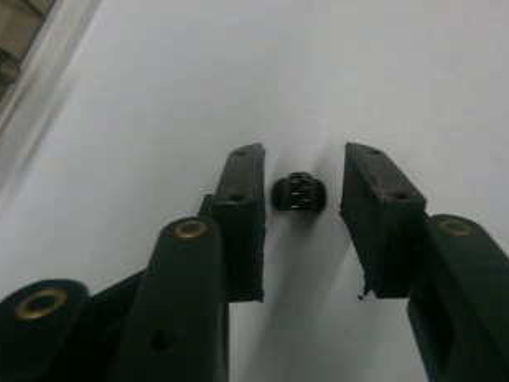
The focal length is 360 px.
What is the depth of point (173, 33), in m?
0.119
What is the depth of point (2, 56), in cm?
9.9
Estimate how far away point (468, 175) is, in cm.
11.3
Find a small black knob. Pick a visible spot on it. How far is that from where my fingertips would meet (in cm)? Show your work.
Where the fingertips would meet: pixel (301, 182), depth ≈ 10.8 cm
Small black knob: pixel (298, 195), depth ≈ 10.8 cm
Ahead = object depth − fingertip depth = 10.8 − 10.8 = 0.0 cm
Right of the fingertips ≈ -0.1 cm
Down from the fingertips ≈ 0.4 cm
Total distance = √(ahead² + right² + down²) = √(0.0² + (-0.1)² + 0.4²) = 0.4 cm
